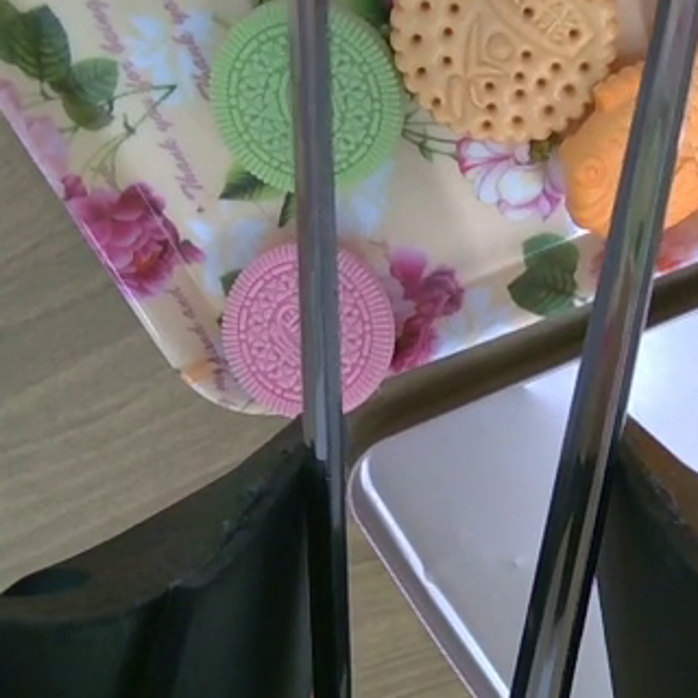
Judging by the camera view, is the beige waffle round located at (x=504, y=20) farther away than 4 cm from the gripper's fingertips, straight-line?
Yes.
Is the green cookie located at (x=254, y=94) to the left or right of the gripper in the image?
Left.
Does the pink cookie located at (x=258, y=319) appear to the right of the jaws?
No.
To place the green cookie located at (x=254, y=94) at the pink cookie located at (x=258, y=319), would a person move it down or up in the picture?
Down.
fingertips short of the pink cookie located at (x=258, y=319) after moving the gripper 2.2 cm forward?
Yes.
